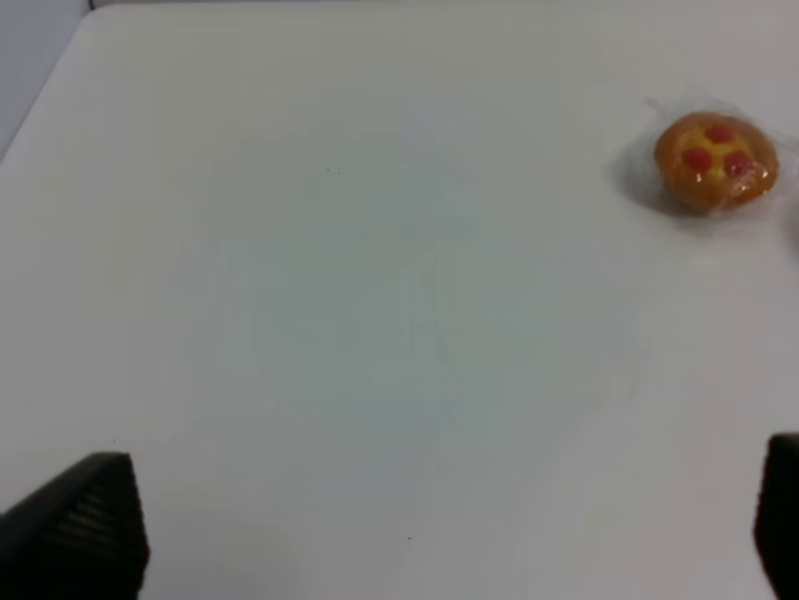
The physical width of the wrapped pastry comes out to 7cm.
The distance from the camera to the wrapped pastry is 43cm.
